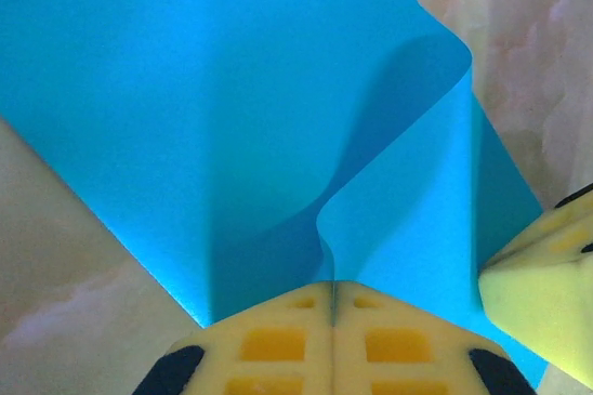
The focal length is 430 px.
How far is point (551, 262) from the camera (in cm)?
10.0
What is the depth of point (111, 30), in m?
0.083
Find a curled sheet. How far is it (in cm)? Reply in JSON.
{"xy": [219, 57], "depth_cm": 9.3}
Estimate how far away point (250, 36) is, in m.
0.097
